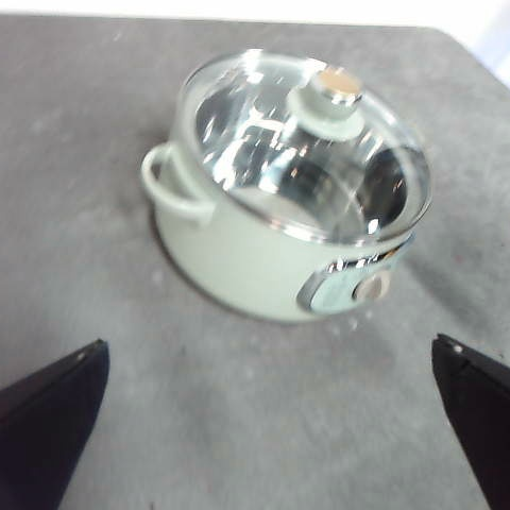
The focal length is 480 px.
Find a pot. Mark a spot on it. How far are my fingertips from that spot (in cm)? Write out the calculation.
Where the fingertips would meet: at (271, 353), depth: about 13.3 cm
Pot: at (274, 255), depth: about 36.8 cm
Ahead = object depth - fingertip depth = 36.8 - 13.3 = 23.5 cm
Right of the fingertips: about 0.3 cm
Down from the fingertips: about -2.7 cm
Total distance = sqrt(ahead^2 + right^2 + down^2) = sqrt(23.5^2 + 0.3^2 + (-2.7)^2) = 23.7 cm
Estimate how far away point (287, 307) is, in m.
0.42
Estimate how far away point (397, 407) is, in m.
0.45
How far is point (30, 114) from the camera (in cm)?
53.2
